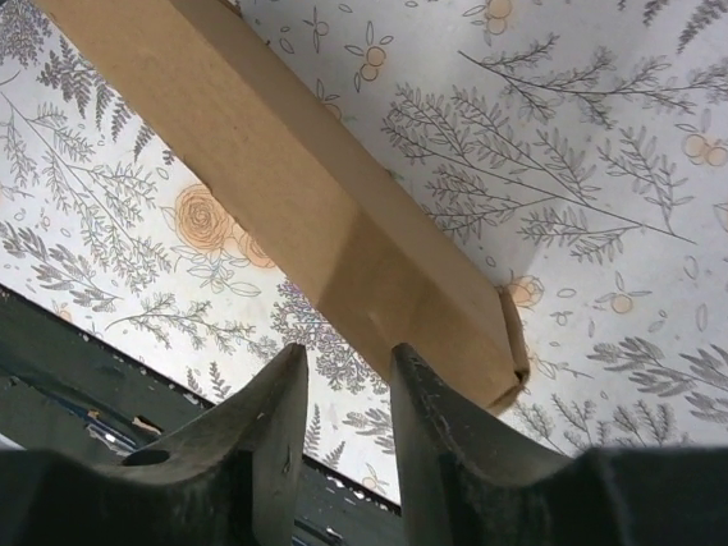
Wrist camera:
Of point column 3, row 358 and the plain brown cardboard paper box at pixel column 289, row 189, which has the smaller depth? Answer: the plain brown cardboard paper box at pixel column 289, row 189
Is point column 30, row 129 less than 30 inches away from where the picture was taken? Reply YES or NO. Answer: YES
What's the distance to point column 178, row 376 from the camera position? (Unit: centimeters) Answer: ~35.9 centimeters
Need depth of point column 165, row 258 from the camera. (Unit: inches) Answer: ~13.4 inches
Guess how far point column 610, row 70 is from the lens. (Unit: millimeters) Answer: ~247 millimeters
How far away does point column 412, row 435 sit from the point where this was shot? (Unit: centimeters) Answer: ~10.2 centimeters
